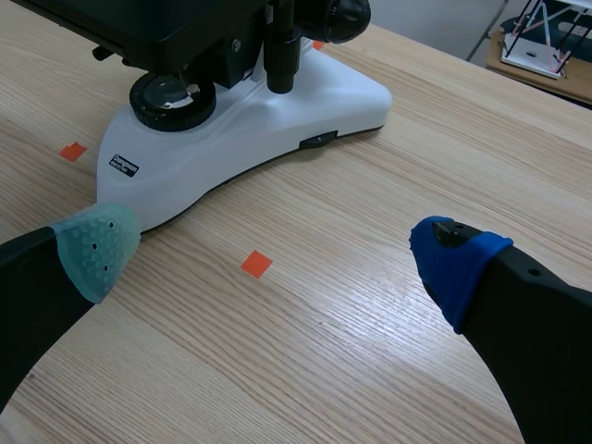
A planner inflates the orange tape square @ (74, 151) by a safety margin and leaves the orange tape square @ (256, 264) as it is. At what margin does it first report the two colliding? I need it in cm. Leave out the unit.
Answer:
19.5
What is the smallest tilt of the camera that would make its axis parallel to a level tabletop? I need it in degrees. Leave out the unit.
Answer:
59
